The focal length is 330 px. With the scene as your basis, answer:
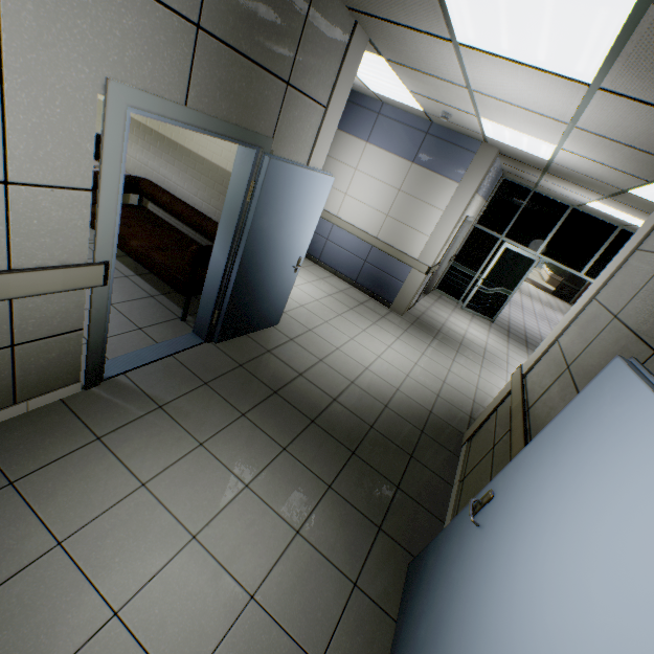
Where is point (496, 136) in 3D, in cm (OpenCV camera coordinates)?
(238, -267, 472)

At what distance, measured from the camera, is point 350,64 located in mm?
3164

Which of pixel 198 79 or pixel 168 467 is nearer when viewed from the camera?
pixel 198 79

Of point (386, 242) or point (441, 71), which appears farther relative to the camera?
point (386, 242)

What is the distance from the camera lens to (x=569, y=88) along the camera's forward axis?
93.3 inches

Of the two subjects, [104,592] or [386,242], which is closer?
[104,592]

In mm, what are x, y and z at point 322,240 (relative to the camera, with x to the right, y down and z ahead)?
(-90, -1905, 7350)

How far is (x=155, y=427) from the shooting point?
104 inches

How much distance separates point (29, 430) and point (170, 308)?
79.1 inches

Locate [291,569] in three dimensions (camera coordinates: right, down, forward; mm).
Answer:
(-232, 1587, 2185)

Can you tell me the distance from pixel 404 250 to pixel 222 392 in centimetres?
471

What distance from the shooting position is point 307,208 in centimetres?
366

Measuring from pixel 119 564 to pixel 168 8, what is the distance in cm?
303

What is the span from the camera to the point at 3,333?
197 centimetres

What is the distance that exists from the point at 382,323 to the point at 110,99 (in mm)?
5073

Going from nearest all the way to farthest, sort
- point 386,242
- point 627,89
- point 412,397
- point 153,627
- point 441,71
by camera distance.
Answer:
point 153,627
point 627,89
point 441,71
point 412,397
point 386,242

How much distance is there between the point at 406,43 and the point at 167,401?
373 cm

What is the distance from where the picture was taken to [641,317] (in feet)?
6.88

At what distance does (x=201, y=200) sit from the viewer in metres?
4.38

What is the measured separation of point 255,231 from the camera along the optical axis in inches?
127

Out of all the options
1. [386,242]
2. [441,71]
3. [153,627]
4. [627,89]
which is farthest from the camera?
[386,242]

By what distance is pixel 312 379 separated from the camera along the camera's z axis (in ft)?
13.0

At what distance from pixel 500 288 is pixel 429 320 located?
2.86 meters
